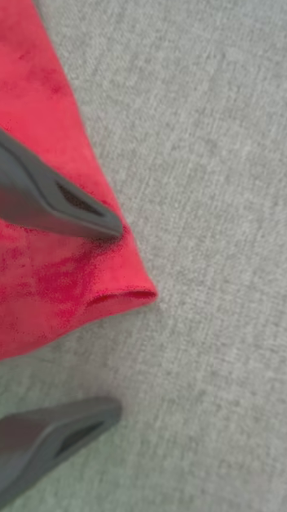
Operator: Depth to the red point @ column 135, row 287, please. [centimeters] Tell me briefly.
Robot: Depth: 9.9cm.
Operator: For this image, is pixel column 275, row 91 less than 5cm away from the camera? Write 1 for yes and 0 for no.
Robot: 0
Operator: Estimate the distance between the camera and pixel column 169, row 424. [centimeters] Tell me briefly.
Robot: Close to 9.6cm.
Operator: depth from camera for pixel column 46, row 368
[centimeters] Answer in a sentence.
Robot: It's about 9.6cm away.
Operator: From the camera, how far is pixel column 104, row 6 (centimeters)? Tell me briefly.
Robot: Approximately 12.6cm.
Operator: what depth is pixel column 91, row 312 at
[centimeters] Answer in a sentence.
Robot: I'd estimate 9.9cm.
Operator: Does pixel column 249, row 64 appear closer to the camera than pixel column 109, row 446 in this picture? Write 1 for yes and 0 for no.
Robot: 0
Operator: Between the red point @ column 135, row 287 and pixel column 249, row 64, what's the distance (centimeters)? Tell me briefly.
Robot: About 7.7cm.
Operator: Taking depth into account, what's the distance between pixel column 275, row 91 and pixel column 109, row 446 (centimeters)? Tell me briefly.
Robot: Just about 11.0cm.
